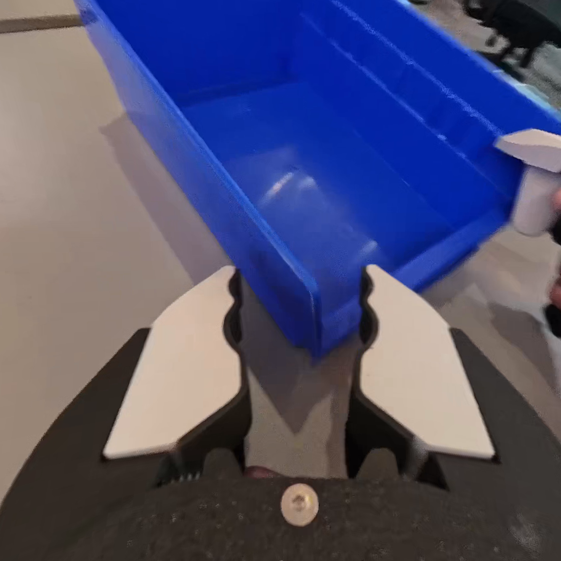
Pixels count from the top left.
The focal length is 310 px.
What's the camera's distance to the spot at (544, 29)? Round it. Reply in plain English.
Estimated at 129cm.
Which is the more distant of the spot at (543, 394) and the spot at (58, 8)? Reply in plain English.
I'd go with the spot at (58, 8).
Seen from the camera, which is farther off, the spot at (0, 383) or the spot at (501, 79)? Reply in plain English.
The more distant is the spot at (501, 79).
